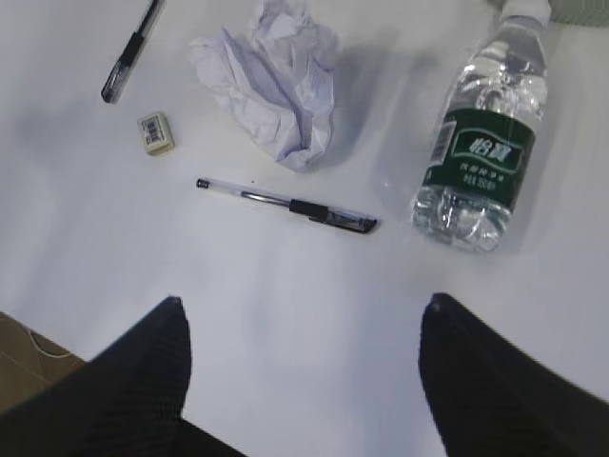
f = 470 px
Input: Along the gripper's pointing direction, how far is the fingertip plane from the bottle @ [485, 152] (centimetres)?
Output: 17.7 cm
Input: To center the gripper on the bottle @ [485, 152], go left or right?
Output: Right
